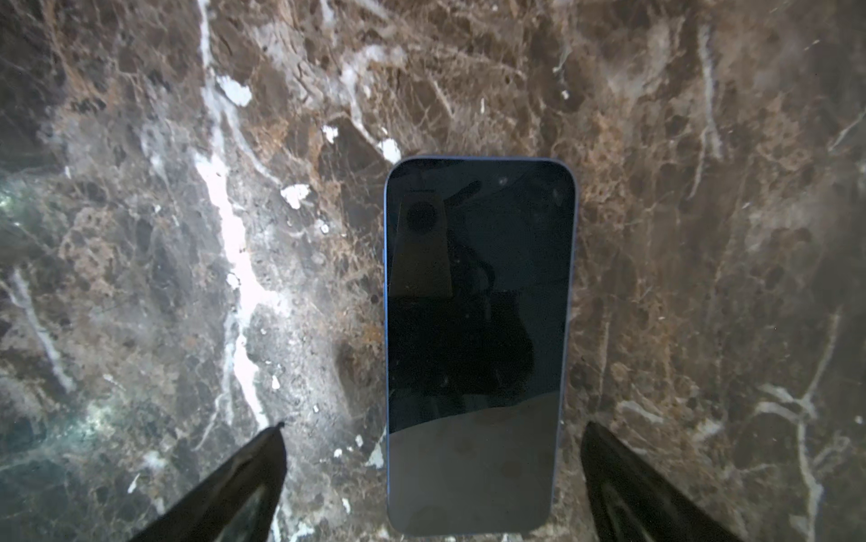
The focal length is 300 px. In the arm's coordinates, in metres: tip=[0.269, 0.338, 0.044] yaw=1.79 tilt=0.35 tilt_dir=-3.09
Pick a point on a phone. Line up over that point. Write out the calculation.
Phone: pixel (478, 337)
Where the gripper would land: (425, 395)
Offset right in the image ≈ 0.021 m
Offset up in the image ≈ 0.022 m
Image right, in the arm's axes = (cos(yaw), sin(yaw)) = (cos(1.79), sin(1.79)) = (-0.217, 0.976)
Image up, in the arm's axes = (-sin(yaw), cos(yaw)) = (-0.976, -0.217)
Move = offset right × image right + offset up × image up = 0.021 × (-0.217, 0.976) + 0.022 × (-0.976, -0.217) = (-0.026, 0.016) m
New position = tip + move = (0.269, 0.338) + (-0.026, 0.016) = (0.243, 0.354) m
Length of the move = √((-0.026)² + 0.016²) = 0.031 m
Lined up before the move (within 0.02 m)? 0.031 ≥ 0.02, so no
